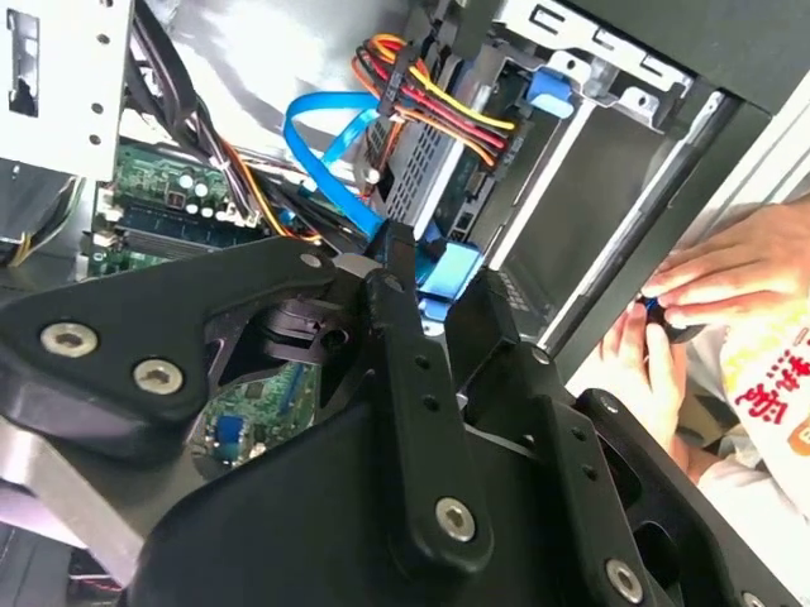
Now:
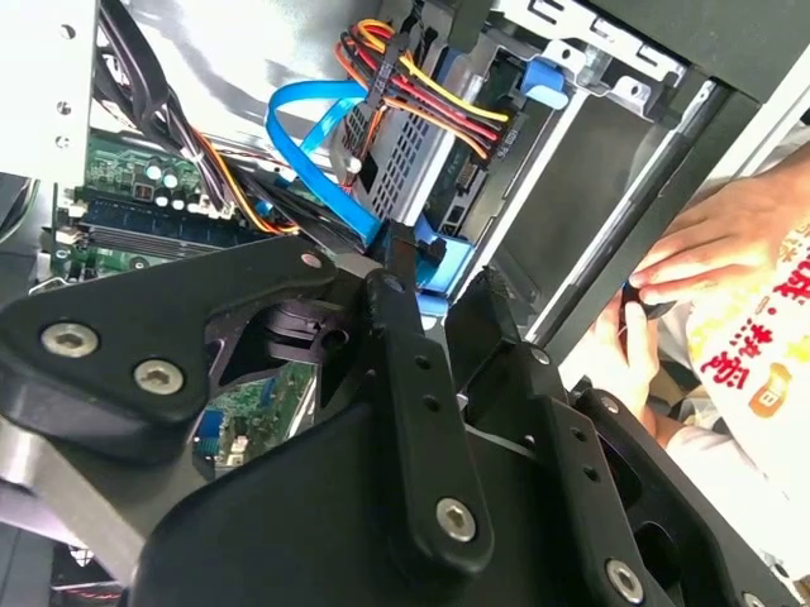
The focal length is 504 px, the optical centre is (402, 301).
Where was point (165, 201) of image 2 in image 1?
[195, 209]
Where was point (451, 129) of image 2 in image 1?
[460, 137]
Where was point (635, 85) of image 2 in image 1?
[643, 96]
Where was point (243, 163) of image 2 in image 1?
[271, 175]
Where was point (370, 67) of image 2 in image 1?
[382, 78]
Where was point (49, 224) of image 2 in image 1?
[89, 228]
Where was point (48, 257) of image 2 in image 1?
[87, 260]
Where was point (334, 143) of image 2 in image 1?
[357, 158]
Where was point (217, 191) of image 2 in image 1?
[242, 199]
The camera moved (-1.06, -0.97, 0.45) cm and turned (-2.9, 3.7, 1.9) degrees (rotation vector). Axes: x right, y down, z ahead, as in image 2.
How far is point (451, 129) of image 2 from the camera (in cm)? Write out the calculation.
Match in image 1: (460, 137)
Lens distortion: small
With the camera's turn undone = (460, 137) rotated by (2.9, -3.7, -1.9) degrees = (422, 108)
Disparity in x = 422 - 451 = -29 px
Pixels from centre = 422 - 402 = 20 px
Depth = (focal length * move right - pixels from centre * move ahead) / disparity = (504 * (-1.06) - 20 * 0.45) / (-29) = (-534.24 - 9) / (-29) = -543.24 / (-29) = 18.7 cm
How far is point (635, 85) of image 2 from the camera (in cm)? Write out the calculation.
Match in image 1: (643, 96)
Lens distortion: small
With the camera's turn undone = (643, 96) rotated by (2.9, -3.7, -1.9) degrees = (602, 65)
Disparity in x = 602 - 635 = -33 px
Pixels from centre = 602 - 402 = 200 px
Depth = (focal length * move right - pixels from centre * move ahead) / disparity = (504 * (-1.06) - 200 * 0.45) / (-33) = (-534.24 - 90) / (-33) = -624.24 / (-33) = 18.9 cm
